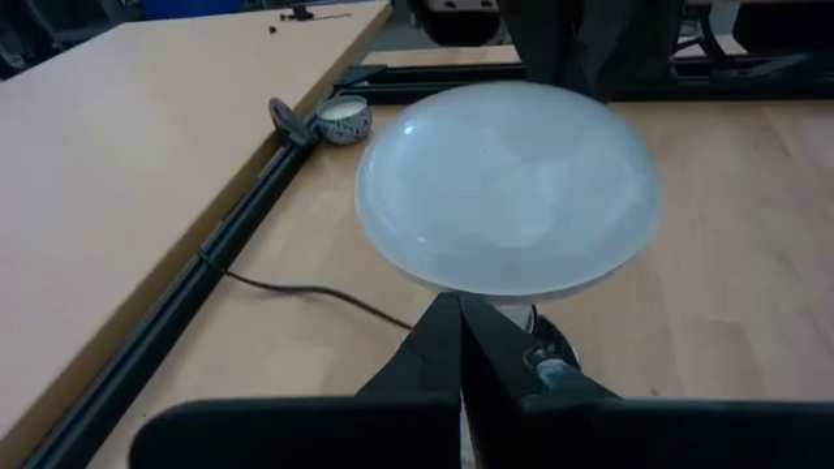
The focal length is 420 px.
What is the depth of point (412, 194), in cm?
13.7
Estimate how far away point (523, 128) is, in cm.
14.5
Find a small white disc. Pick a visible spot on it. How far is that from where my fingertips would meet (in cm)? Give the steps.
Where the fingertips would meet: pixel (459, 311), depth ≈ 11.0 cm
Small white disc: pixel (508, 189), depth ≈ 13.3 cm
Ahead = object depth - fingertip depth = 13.3 - 11.0 = 2.3 cm
Right of the fingertips ≈ 1.8 cm
Down from the fingertips ≈ -3.4 cm
Distance = √(ahead² + right² + down²) = √(2.3² + 1.8² + (-3.4)²) = 4.5 cm
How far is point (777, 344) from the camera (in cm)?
25.1
